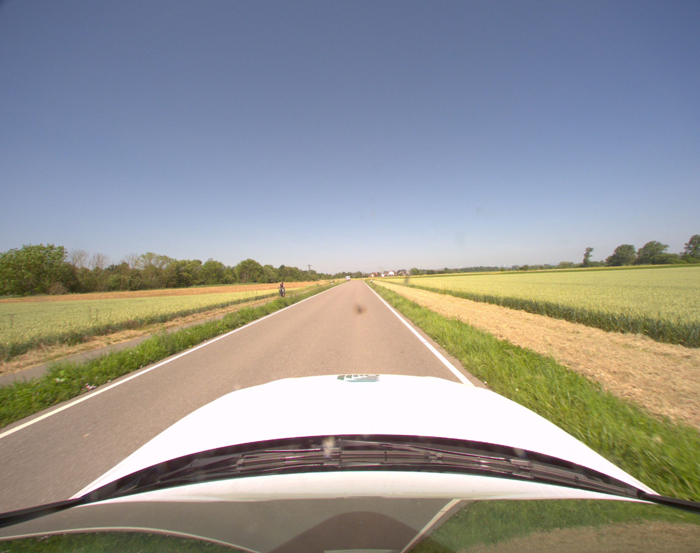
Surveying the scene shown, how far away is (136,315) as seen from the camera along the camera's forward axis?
11.8 meters

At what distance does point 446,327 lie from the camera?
6.26 m

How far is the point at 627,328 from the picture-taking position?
792cm

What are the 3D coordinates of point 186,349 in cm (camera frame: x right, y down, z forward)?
(-404, 177, 629)

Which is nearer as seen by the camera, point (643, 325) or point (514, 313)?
point (643, 325)

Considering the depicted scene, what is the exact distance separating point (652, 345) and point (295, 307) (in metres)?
13.0

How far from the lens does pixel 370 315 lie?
400 inches

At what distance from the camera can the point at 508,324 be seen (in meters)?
9.13

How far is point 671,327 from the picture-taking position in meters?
6.81

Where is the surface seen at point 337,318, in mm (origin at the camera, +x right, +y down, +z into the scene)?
(-640, 1561, 9444)

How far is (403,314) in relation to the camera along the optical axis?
10.3 meters

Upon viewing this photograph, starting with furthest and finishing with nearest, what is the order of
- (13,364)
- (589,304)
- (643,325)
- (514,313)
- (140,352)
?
(514,313) > (589,304) > (643,325) > (13,364) > (140,352)

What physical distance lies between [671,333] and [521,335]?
3.52 m

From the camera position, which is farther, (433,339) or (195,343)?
(195,343)

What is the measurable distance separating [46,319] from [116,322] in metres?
6.10

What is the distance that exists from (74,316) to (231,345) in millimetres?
13359

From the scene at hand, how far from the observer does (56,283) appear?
7136cm

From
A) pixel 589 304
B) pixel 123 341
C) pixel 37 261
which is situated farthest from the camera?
pixel 37 261

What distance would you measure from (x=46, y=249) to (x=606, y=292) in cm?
11757

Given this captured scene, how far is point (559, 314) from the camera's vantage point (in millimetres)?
10650

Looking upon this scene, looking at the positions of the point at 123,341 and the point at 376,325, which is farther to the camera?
the point at 123,341

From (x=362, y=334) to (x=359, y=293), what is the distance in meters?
17.2

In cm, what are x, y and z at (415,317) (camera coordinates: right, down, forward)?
(205, 142, 892)
